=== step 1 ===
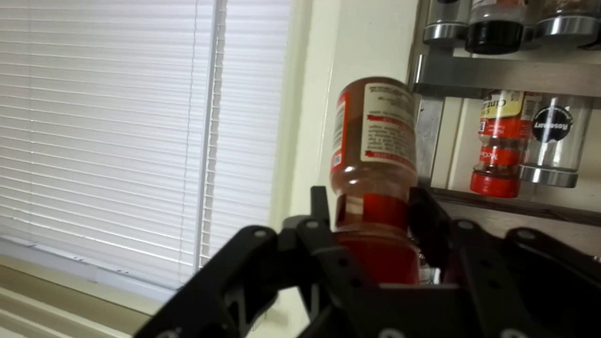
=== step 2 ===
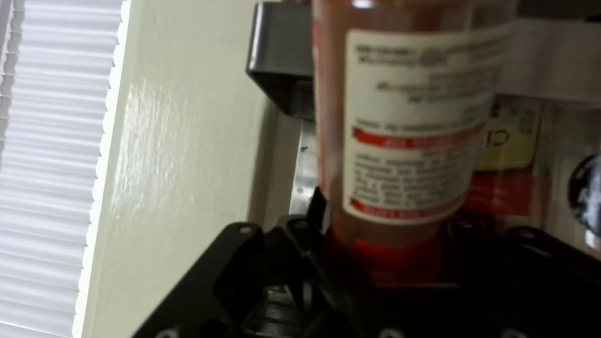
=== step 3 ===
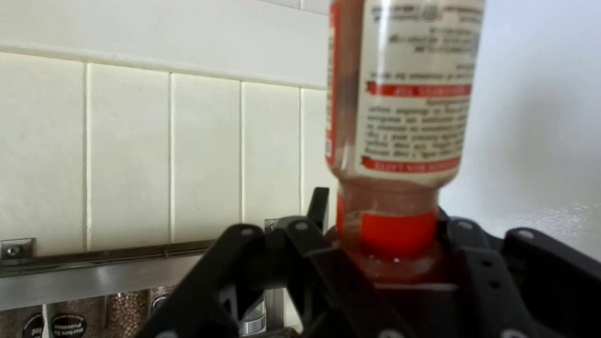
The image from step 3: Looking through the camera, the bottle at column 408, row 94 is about 9.5 cm away.
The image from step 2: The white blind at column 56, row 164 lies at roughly 31.9 cm from the camera.
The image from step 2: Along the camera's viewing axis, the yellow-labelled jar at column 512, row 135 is 13.1 cm out.
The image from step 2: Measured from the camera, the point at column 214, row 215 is 19.0 cm away.
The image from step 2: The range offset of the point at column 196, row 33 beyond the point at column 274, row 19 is 7.7 cm.
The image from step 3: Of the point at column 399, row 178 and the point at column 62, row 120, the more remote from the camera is the point at column 62, row 120.
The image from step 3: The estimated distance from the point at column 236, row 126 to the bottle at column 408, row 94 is 35.1 cm.
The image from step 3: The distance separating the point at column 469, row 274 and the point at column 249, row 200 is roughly 36.4 cm.
